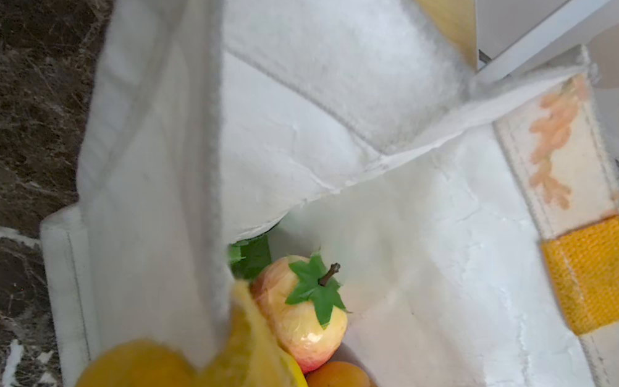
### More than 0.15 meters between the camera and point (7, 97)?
yes

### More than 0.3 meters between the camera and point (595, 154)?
no

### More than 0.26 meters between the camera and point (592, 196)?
no

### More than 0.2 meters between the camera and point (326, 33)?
no

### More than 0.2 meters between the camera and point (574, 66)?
no

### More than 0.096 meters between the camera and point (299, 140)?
yes

